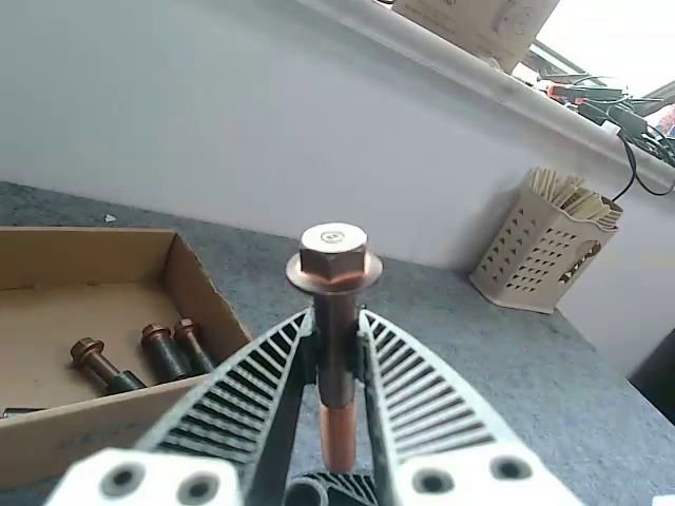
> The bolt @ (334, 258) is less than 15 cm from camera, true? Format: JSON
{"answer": true}
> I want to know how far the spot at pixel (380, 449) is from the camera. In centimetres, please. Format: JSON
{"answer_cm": 8.6}
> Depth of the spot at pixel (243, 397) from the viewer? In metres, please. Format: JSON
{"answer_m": 0.098}
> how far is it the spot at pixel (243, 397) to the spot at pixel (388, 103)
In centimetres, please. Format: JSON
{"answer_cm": 45.2}
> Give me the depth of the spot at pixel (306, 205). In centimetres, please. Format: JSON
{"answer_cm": 54.0}
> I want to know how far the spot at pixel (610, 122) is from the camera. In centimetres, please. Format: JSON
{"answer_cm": 61.2}
